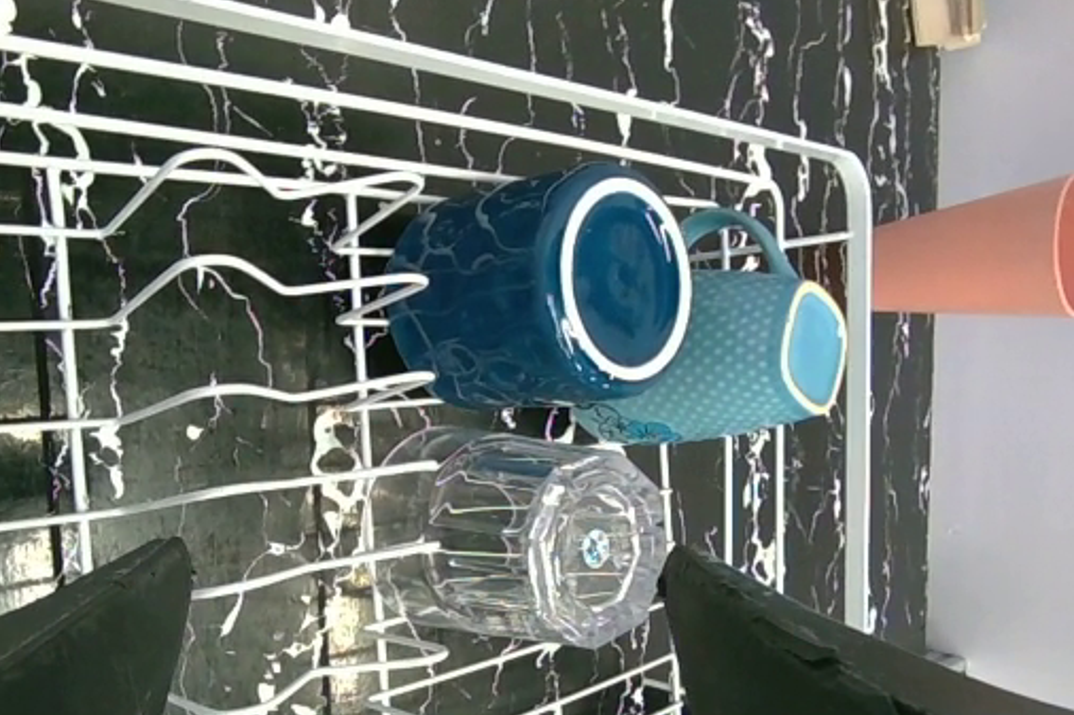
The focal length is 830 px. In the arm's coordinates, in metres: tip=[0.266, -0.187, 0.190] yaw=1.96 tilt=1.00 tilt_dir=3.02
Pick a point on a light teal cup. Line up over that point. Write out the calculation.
Light teal cup: at (760, 361)
Where the gripper would land: (124, 484)
Error right in the picture ≈ 0.206 m
Error up in the picture ≈ 0.047 m
Picture right, in the arm's axes = (cos(yaw), sin(yaw)) = (cos(1.96), sin(1.96)) = (-0.379, 0.925)
Picture up, in the arm's axes = (-sin(yaw), cos(yaw)) = (-0.925, -0.379)
Move = error right × picture right + error up × picture up = 0.206 × (-0.379, 0.925) + 0.047 × (-0.925, -0.379) = (-0.122, 0.173) m
Target = tip + move = (0.266, -0.187) + (-0.122, 0.173) = (0.144, -0.014) m
Length of the move = √((-0.122)² + 0.173²) = 0.212 m
Lined up already (within 0.02 m)? 0.212 ≥ 0.02, so no
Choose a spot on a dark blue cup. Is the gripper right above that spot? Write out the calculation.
Dark blue cup: at (557, 298)
Where the gripper would land: (124, 484)
Error right in the picture ≈ 0.104 m
Error up in the picture ≈ 0.063 m
Picture right, in the arm's axes = (cos(yaw), sin(yaw)) = (cos(1.96), sin(1.96)) = (-0.379, 0.925)
Picture up, in the arm's axes = (-sin(yaw), cos(yaw)) = (-0.925, -0.379)
Move = error right × picture right + error up × picture up = 0.104 × (-0.379, 0.925) + 0.063 × (-0.925, -0.379) = (-0.098, 0.072) m
Target = tip + move = (0.266, -0.187) + (-0.098, 0.072) = (0.168, -0.115) m
Length of the move = √((-0.098)² + 0.072²) = 0.122 m
Lined up (within 0.02 m)? 0.122 ≥ 0.02, so no
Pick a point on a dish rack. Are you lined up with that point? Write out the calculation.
Dish rack: at (100, 192)
Where the gripper would land: (124, 484)
Error right in the picture ≈ -0.008 m
Error up in the picture ≈ 0.101 m
Picture right, in the arm's axes = (cos(yaw), sin(yaw)) = (cos(1.96), sin(1.96)) = (-0.379, 0.925)
Picture up, in the arm's axes = (-sin(yaw), cos(yaw)) = (-0.925, -0.379)
Move = error right × picture right + error up × picture up = -0.008 × (-0.379, 0.925) + 0.101 × (-0.925, -0.379) = (-0.090, -0.046) m
Target = tip + move = (0.266, -0.187) + (-0.090, -0.046) = (0.176, -0.233) m
Length of the move = √((-0.090)² + (-0.046)²) = 0.101 m
Lined up (within 0.02 m)? 0.101 ≥ 0.02, so no
